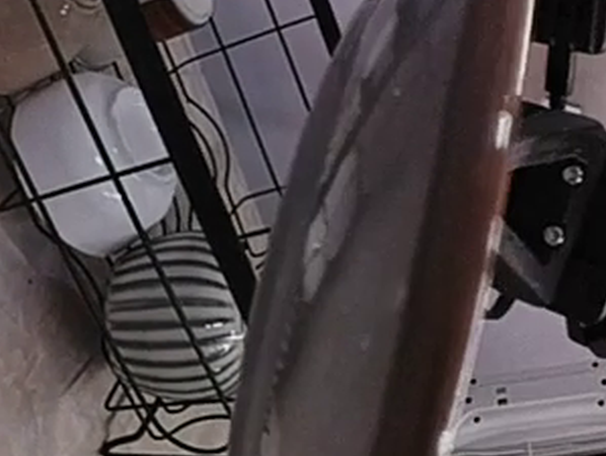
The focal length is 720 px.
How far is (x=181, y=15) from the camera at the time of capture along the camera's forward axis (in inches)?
16.66

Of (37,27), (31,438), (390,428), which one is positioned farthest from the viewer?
(31,438)

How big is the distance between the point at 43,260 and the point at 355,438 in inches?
15.35

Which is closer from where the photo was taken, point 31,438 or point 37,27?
point 37,27

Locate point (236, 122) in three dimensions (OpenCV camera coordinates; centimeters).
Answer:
(-6.2, -10.0, 67.2)

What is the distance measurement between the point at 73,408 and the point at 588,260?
0.30m

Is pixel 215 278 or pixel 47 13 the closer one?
pixel 47 13

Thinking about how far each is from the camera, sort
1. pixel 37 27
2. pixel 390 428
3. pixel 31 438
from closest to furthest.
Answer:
pixel 390 428, pixel 37 27, pixel 31 438

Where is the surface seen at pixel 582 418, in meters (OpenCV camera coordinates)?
(0.351, 0.230, 0.824)

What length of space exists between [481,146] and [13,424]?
0.36 meters

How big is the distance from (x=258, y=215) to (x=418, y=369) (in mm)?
648

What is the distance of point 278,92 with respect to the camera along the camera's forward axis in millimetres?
652

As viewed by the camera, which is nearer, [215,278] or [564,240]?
[564,240]

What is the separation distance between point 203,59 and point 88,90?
11.40 inches

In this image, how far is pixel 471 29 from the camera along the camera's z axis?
5.2 cm

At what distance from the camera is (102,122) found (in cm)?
36.6

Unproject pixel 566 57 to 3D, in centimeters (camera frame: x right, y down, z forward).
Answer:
(9.5, -6.2, 24.2)

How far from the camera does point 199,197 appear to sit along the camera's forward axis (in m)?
0.30

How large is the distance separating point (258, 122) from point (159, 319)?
0.34 meters

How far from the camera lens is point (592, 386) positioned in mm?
802

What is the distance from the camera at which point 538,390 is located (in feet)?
2.69

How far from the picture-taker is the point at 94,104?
368 mm

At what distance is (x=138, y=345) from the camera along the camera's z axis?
1.225 feet
